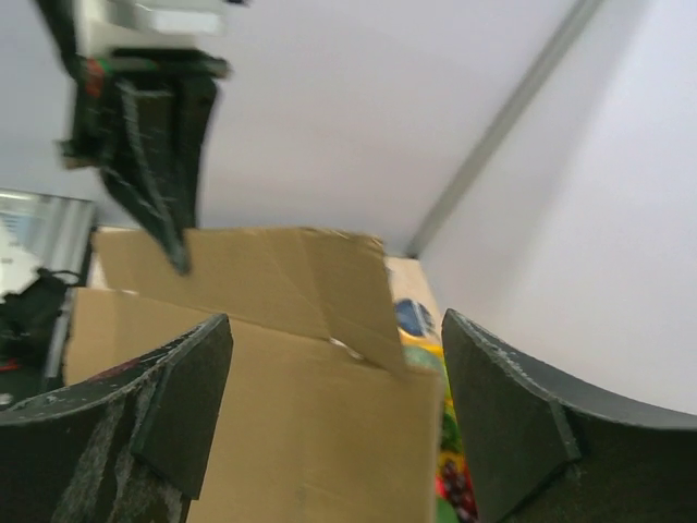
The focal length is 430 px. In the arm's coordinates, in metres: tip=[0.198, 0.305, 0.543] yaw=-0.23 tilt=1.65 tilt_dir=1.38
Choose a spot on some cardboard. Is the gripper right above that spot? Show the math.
Cardboard: at (328, 435)
Where the gripper would land: (246, 452)
Gap right in the image ≈ 0.027 m
Gap up in the image ≈ -0.005 m (measured in the arm's xy plane; from this camera angle, the point appears above the landing spot)
Image right, in the arm's axes = (cos(yaw), sin(yaw)) = (cos(-0.23), sin(-0.23)) = (0.974, -0.228)
Image up, in the arm's axes = (-sin(yaw), cos(yaw)) = (0.228, 0.974)
Move = gap right · image right + gap up · image up = 0.027 · (0.974, -0.228) + (-0.005) · (0.228, 0.974) = (0.025, -0.011) m
Target = tip + move = (0.198, 0.305) + (0.025, -0.011) = (0.223, 0.294) m
Distance to move = √(0.025² + (-0.011)²) = 0.027 m
Lined up (within 0.02 m)? 0.027 ≥ 0.02, so no
